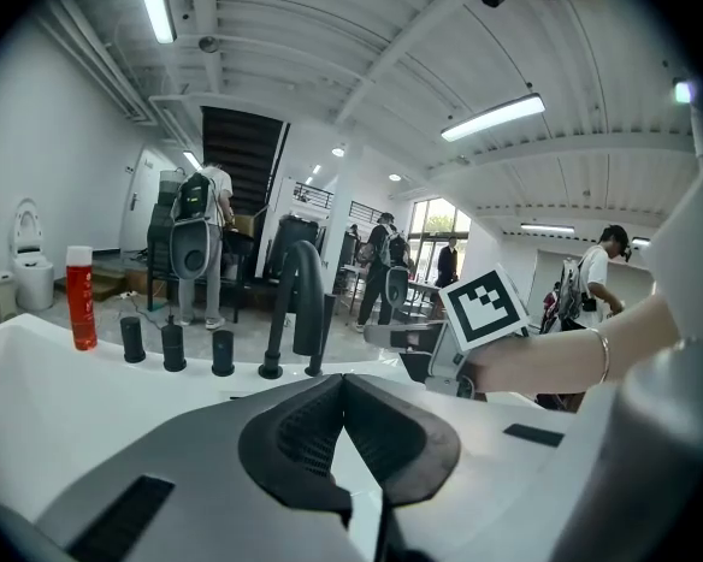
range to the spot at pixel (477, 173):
300 cm
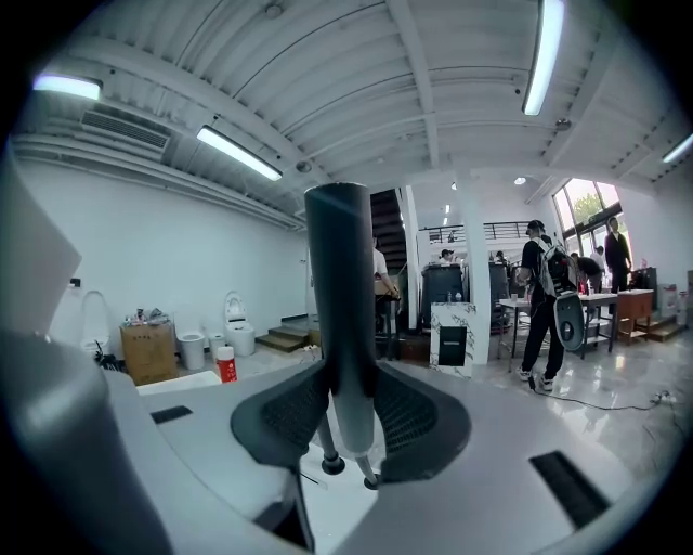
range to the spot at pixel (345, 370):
10 cm
